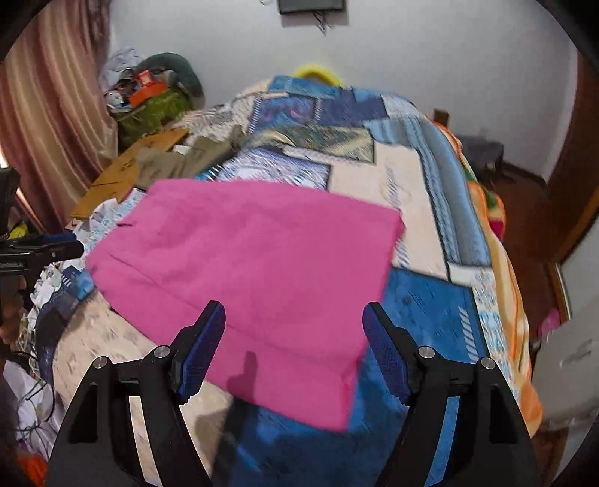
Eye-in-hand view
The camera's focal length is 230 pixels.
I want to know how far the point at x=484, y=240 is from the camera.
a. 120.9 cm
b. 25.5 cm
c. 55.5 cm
b. 25.5 cm
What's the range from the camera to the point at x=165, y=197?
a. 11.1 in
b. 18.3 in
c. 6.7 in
a. 11.1 in
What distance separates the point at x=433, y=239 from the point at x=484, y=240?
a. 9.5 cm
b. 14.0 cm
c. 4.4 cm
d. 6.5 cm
a. 9.5 cm
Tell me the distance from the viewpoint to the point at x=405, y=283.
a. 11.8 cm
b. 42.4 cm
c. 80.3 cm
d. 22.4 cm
d. 22.4 cm
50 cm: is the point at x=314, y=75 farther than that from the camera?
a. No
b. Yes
b. Yes
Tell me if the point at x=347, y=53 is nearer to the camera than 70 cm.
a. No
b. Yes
a. No
